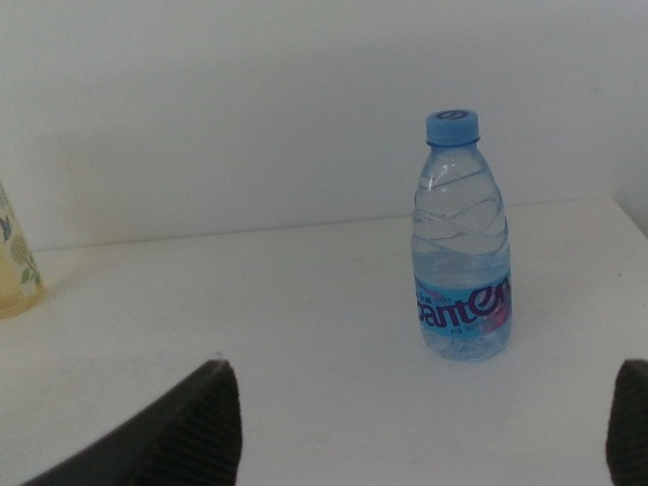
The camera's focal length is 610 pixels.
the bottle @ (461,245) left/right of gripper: right
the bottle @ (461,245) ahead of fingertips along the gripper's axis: 249 millimetres
